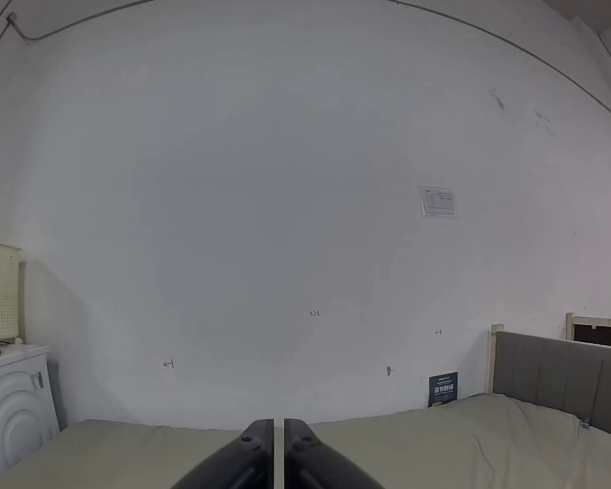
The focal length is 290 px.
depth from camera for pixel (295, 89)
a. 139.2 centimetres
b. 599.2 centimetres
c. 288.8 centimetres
a
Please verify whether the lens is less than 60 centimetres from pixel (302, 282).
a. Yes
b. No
b
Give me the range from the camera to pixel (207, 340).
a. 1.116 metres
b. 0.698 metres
a
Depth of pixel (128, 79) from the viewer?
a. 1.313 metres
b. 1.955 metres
a
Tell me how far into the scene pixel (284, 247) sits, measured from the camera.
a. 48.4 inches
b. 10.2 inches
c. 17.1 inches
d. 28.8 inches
a
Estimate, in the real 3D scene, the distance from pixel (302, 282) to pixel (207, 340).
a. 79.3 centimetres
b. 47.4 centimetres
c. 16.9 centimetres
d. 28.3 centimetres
b
